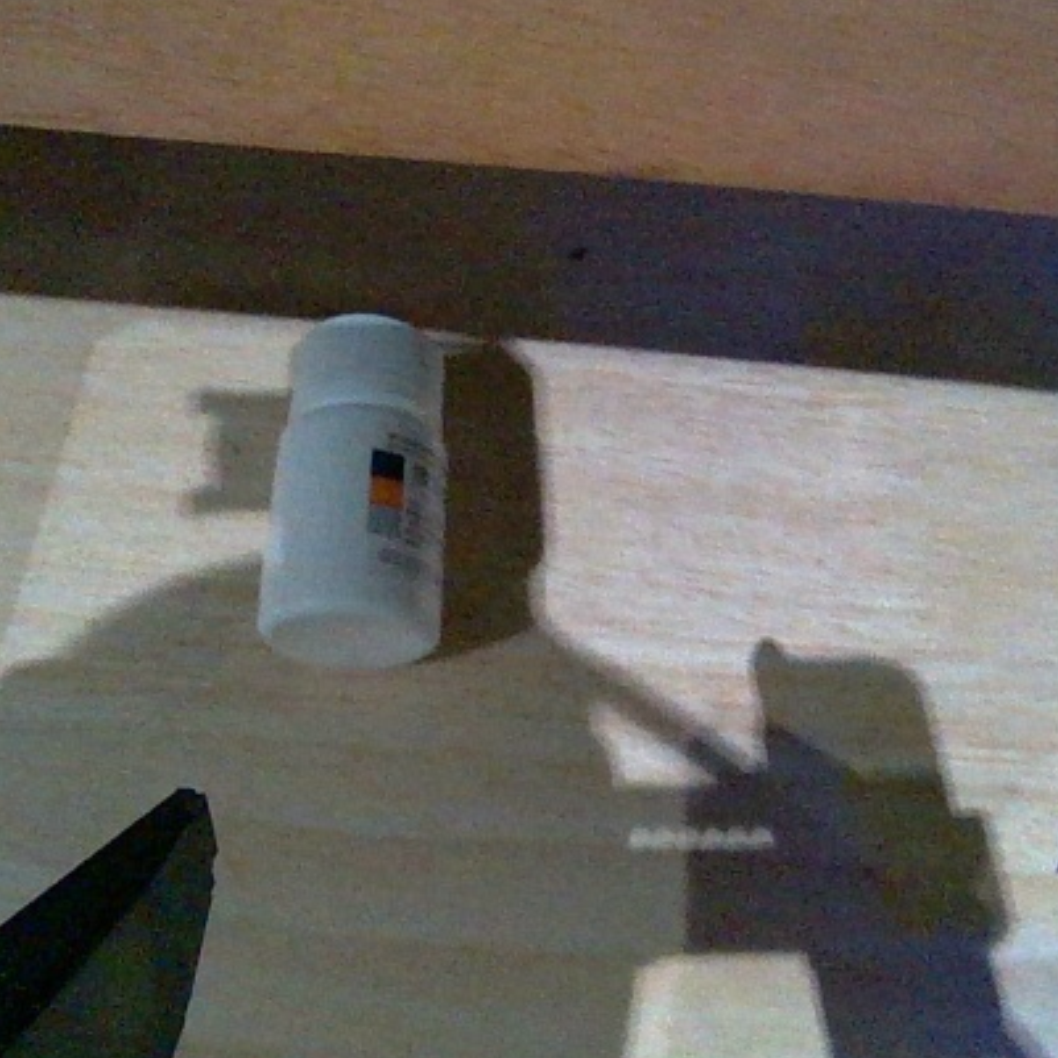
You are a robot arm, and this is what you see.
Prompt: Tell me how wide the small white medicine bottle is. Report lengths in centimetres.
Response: Side to side, the width of the small white medicine bottle is about 2.7 cm.

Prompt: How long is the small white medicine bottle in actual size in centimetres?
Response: The overall length of the small white medicine bottle works out to 5.9 cm.

